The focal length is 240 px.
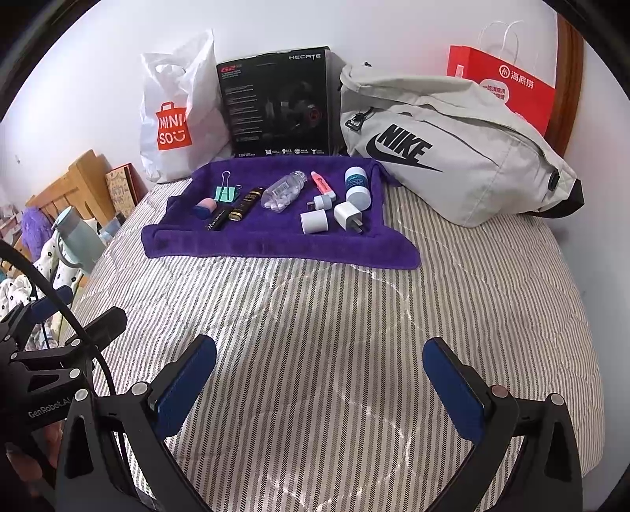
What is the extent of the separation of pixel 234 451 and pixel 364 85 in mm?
497

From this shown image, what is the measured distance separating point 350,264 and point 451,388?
0.22 meters

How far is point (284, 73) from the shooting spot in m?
0.33

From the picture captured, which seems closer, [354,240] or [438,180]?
[354,240]

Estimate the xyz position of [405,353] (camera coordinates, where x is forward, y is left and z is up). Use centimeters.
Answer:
(21.9, -8.5, -8.4)

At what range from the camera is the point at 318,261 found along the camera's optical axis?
0.30m

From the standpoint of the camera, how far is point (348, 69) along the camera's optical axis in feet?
1.07

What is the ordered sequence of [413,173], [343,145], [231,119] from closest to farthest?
[413,173] → [231,119] → [343,145]

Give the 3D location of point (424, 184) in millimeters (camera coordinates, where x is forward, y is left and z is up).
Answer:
(324, -156, 126)

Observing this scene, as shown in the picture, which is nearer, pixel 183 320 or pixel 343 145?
pixel 183 320

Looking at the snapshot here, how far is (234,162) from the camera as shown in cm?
41.8

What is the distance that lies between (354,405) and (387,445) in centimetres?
5.0

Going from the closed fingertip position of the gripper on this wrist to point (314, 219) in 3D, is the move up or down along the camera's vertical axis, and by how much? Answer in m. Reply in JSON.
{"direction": "up", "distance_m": 0.098}

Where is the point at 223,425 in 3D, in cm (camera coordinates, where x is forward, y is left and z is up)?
(18.1, 9.2, -14.9)

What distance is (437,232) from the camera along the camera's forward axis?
319mm

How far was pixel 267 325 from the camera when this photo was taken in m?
0.25

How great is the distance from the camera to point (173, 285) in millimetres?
289

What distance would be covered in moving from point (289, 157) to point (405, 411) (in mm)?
420

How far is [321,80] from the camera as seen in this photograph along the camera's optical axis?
0.33 metres

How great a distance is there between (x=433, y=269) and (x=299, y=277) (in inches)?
6.53

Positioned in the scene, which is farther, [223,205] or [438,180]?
[223,205]

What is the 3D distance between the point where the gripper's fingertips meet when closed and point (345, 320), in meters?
0.12

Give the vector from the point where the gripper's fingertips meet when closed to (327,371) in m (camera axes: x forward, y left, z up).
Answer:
(0.085, -0.006, -0.060)

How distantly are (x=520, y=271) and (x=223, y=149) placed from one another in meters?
0.60

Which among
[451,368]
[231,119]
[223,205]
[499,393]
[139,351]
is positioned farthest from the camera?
[231,119]

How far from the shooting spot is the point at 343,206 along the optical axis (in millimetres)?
313

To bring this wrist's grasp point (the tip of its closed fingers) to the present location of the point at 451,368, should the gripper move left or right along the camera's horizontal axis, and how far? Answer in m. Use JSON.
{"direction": "right", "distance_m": 0.050}
